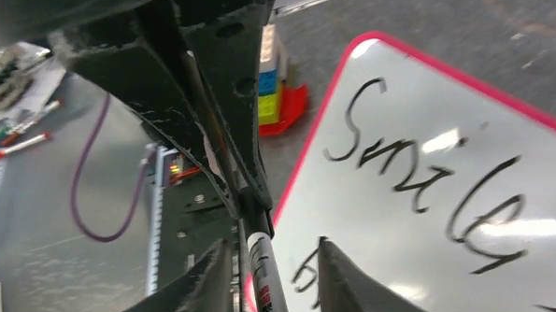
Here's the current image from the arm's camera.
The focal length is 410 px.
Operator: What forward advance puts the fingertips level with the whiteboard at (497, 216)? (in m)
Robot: 0.07 m
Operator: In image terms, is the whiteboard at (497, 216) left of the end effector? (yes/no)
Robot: No
